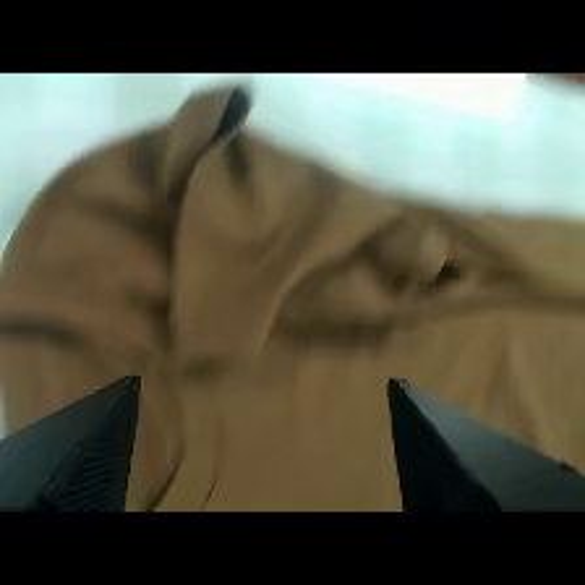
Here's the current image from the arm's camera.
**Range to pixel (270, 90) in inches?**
About 15.2 in from the camera.

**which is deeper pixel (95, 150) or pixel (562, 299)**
Pixel (562, 299) lies farther out.

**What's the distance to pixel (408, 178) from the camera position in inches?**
Roughly 16.5 in.

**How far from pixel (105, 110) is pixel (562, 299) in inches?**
The distance is about 12.6 in.

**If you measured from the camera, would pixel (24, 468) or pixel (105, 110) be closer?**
Pixel (24, 468) is nearer the lens.

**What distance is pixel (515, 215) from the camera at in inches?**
Close to 17.3 in.

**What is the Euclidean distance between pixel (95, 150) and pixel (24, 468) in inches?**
About 10.4 in apart.

